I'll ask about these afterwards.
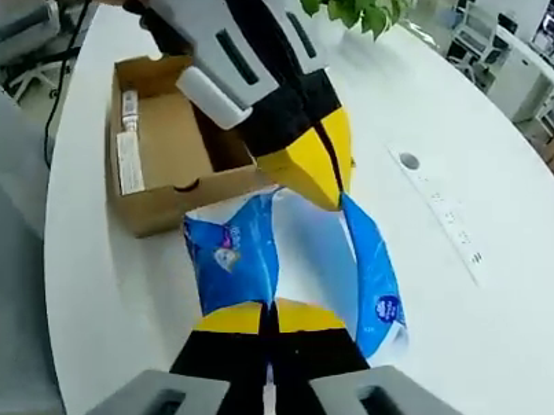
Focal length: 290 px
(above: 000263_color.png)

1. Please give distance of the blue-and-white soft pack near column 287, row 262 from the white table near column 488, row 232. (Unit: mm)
470 mm
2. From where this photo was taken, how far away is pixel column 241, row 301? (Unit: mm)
122 mm
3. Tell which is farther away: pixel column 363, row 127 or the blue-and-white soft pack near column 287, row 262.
Pixel column 363, row 127
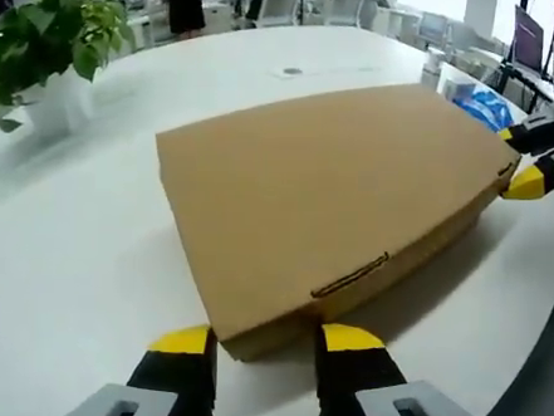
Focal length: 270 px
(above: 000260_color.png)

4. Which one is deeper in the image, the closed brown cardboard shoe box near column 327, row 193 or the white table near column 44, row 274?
The white table
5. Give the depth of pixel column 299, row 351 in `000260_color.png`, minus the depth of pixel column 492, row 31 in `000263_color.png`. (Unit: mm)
-1742 mm
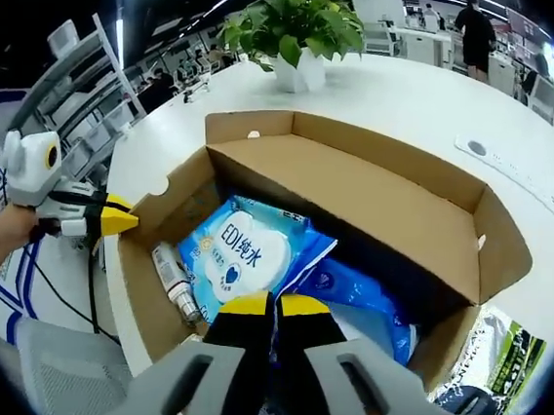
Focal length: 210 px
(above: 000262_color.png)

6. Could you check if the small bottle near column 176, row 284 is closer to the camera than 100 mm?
Nope
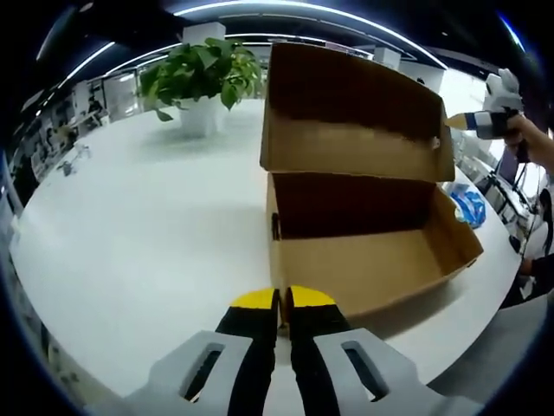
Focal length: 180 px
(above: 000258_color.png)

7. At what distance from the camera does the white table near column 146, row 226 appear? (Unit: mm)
233 mm
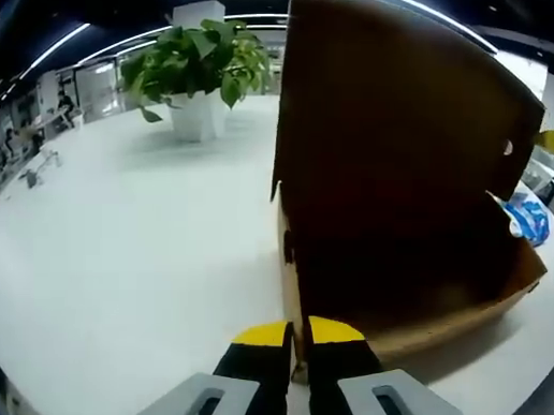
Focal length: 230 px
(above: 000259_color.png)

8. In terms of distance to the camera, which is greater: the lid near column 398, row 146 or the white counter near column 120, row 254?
The white counter
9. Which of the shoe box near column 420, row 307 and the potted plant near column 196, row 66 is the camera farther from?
The potted plant
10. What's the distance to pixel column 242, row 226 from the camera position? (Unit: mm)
292 mm
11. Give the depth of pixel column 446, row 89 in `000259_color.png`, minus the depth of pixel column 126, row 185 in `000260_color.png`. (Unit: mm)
-121 mm
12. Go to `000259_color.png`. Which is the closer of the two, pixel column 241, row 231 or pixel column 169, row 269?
Pixel column 169, row 269
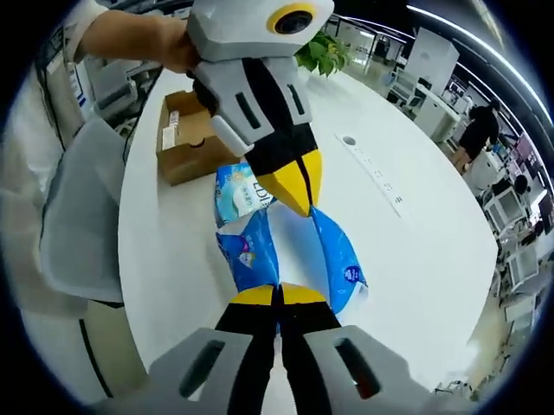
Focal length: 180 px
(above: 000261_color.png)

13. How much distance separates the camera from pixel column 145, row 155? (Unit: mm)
366 mm
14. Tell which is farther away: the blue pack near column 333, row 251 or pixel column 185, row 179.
Pixel column 185, row 179
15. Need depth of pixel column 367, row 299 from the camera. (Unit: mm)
243 mm
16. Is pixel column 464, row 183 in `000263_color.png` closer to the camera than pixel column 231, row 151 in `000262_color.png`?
Nope
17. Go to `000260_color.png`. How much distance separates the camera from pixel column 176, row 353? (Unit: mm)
81 mm
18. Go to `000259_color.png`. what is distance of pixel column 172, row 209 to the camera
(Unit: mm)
316 mm
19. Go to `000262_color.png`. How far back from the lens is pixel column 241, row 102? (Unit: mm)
571 mm
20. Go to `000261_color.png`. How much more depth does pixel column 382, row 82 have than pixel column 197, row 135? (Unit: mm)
2677 mm
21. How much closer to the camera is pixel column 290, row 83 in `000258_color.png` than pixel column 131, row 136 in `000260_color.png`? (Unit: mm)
169 mm
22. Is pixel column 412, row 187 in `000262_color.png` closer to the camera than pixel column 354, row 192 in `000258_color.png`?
Yep
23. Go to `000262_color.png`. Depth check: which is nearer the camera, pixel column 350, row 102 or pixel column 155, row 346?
Pixel column 155, row 346
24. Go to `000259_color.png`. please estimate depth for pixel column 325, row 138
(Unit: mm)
186 mm
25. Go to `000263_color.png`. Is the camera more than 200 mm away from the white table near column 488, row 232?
Yep
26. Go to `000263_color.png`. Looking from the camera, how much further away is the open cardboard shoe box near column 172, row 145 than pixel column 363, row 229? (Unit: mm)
276 mm
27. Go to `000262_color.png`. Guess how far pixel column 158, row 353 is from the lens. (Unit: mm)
96 mm
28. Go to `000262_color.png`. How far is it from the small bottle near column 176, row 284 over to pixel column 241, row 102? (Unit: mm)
558 mm
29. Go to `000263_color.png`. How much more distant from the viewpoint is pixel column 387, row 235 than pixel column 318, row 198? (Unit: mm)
249 mm
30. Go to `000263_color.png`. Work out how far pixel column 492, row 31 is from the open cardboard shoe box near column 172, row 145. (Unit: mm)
3241 mm
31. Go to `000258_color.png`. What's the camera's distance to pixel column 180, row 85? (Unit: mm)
307 mm
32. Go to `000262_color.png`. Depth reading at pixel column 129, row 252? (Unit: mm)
178 mm
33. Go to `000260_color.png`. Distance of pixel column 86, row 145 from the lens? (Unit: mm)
343 mm
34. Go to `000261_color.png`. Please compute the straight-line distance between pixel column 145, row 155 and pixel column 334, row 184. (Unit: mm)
464 mm
